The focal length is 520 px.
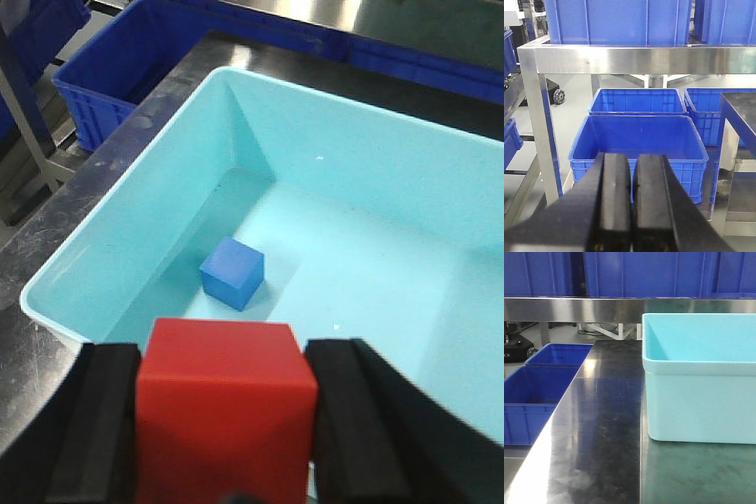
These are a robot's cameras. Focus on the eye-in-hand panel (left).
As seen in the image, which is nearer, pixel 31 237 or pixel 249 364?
pixel 249 364

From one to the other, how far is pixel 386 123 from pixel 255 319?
166mm

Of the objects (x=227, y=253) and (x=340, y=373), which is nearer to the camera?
(x=340, y=373)

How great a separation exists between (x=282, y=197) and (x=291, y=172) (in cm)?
2.3

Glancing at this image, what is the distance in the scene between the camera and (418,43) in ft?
1.585

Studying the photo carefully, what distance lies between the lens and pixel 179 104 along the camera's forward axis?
532 millimetres

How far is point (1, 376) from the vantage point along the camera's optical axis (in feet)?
1.190

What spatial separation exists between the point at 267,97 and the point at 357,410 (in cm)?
33.7

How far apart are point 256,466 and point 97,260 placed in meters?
0.256

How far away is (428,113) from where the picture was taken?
51.1 centimetres

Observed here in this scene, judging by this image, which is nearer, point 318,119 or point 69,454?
point 69,454

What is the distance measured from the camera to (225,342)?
0.112 m

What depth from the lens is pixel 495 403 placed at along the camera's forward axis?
34.8 centimetres

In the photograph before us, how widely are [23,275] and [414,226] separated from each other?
0.314m

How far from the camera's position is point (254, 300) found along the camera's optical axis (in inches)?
15.37

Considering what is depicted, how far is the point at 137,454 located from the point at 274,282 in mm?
305

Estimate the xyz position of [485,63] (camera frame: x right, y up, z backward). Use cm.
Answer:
(20.3, 16.5, -46.6)

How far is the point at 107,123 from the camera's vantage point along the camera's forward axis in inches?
39.29

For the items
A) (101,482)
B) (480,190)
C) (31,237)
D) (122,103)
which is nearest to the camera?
(101,482)

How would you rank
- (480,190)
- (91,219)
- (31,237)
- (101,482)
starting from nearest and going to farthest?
(101,482) → (91,219) → (480,190) → (31,237)

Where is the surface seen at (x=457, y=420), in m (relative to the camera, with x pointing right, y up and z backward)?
(0.032, -0.026, -0.085)

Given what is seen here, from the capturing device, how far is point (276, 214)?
0.436 meters

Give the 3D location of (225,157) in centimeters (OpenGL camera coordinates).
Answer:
(-2.3, 8.3, -45.2)
